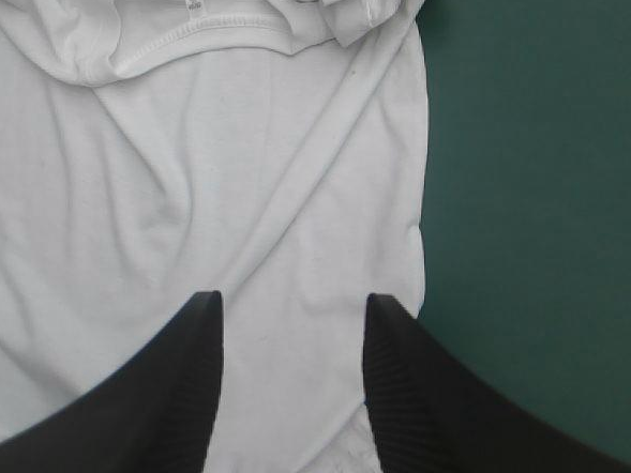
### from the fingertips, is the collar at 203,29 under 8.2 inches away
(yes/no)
no

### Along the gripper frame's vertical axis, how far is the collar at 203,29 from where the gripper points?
up by 1.8 inches

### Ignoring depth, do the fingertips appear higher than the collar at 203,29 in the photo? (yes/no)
no

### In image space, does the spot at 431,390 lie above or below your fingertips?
below

